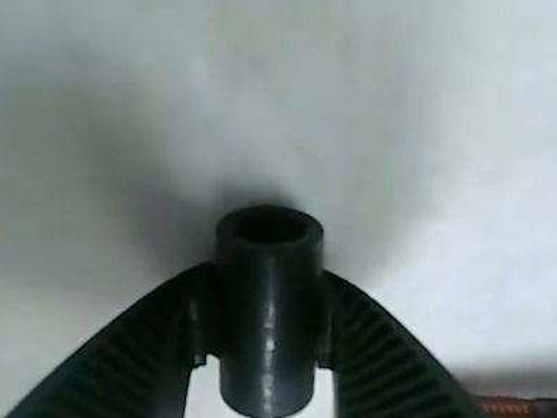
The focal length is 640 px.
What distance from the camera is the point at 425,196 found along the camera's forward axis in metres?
0.138

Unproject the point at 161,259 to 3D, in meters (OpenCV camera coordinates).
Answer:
(-0.027, 0.012, 0.148)

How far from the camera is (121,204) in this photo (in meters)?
0.141

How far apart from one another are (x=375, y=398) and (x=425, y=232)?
0.178ft

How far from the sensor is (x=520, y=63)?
0.124 meters

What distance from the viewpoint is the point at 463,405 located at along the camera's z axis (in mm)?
94

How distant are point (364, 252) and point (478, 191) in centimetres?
2.8

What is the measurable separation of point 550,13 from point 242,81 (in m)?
0.060

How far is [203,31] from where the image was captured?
0.124 meters

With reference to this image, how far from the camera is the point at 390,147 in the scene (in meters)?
0.133

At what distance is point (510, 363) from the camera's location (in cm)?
15.7

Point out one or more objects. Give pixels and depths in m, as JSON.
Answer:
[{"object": "upright black sleeve", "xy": [267, 306], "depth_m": 0.119}]

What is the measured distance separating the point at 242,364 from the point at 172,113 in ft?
0.172

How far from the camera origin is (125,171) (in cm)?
13.8

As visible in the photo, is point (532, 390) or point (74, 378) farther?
point (532, 390)

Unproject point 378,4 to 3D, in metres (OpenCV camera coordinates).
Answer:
(0.019, -0.039, 0.121)

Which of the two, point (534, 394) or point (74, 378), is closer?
point (74, 378)
